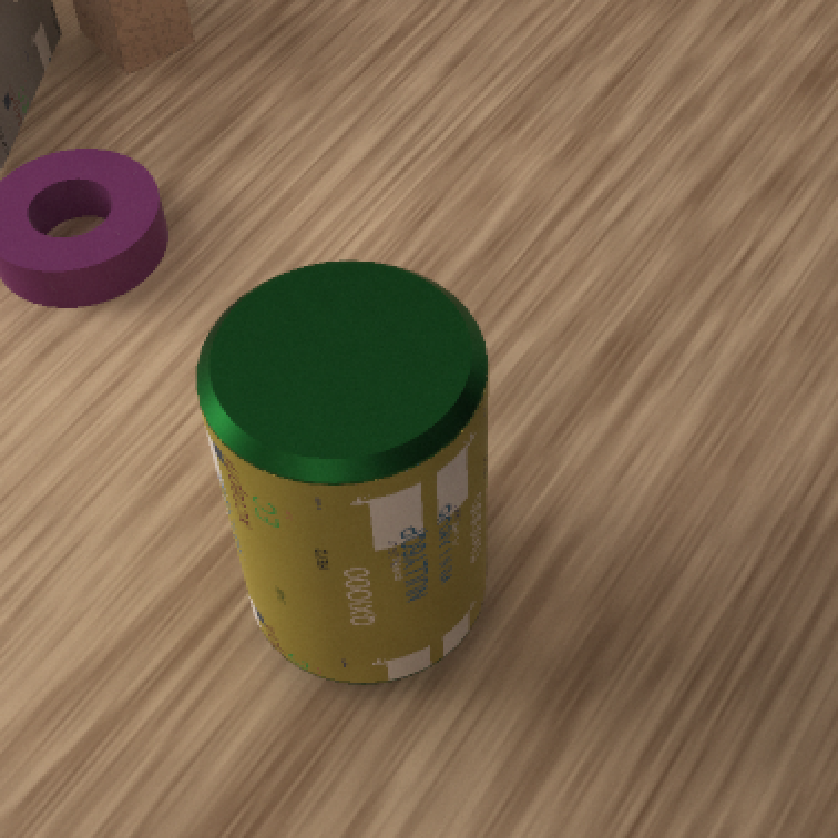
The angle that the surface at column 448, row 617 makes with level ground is 90°.
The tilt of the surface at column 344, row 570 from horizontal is 90°.
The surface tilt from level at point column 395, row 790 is 0°.
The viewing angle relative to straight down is 39°.
